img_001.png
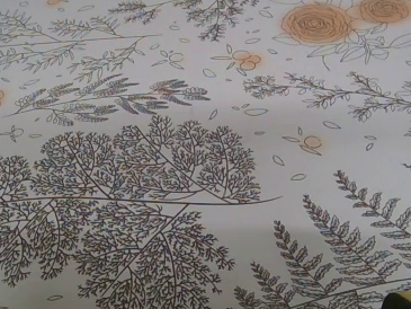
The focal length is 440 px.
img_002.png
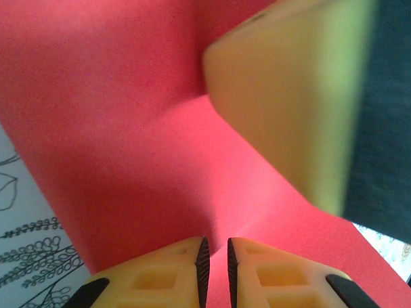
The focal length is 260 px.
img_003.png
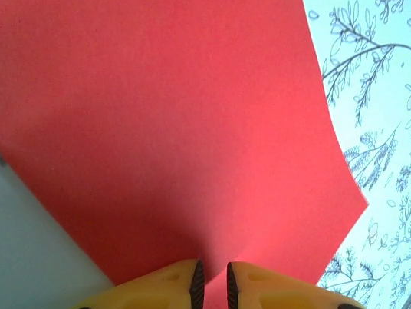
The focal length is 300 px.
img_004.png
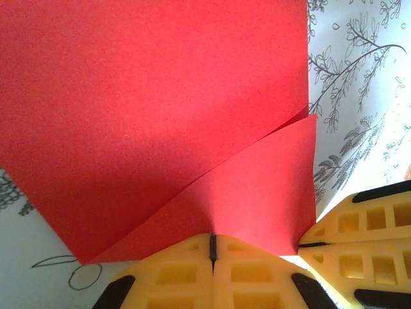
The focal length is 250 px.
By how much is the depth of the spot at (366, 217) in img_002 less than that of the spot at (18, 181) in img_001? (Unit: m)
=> 0.161 metres
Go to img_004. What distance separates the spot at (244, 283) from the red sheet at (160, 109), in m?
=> Approximately 0.049 metres
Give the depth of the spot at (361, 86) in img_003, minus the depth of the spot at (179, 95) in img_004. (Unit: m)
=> 0.059 metres
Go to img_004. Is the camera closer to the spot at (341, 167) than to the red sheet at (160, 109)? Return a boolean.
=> False
